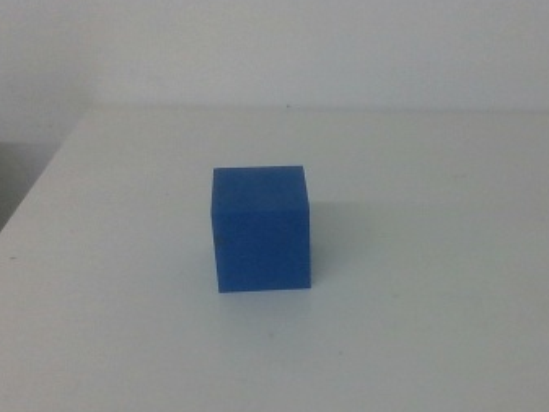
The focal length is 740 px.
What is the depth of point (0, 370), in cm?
35.0
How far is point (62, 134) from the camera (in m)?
0.646
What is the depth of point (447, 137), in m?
0.582
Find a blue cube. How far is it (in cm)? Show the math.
Pixel: (261, 201)
Opposite edges: (258, 168), (262, 289)
Size in the image = √((262 − 258)² + (289 − 168)²) = 121 px
Real size ≈ 6.6 cm
Distance from the camera = focal length × real size / size in the image = 740 × 6.6 / 121 = 40.4 cm
